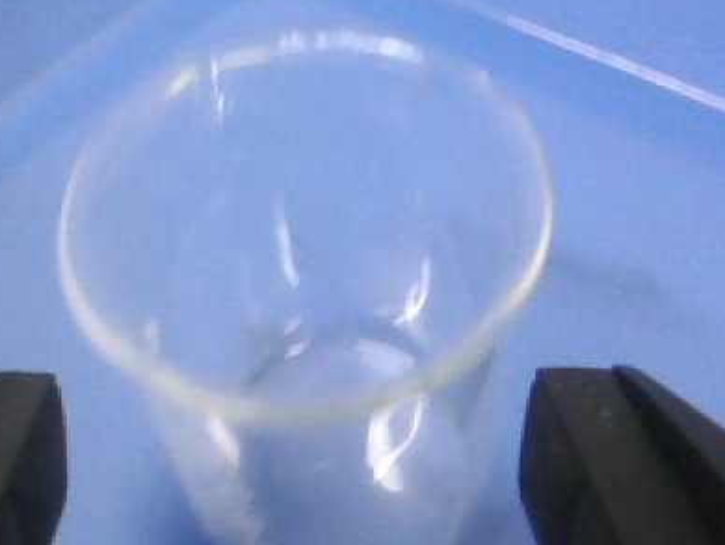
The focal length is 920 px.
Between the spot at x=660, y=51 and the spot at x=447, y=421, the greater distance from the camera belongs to the spot at x=660, y=51.
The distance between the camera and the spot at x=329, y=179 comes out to 16.1 centimetres.
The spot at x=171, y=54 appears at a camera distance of 23.9 centimetres.
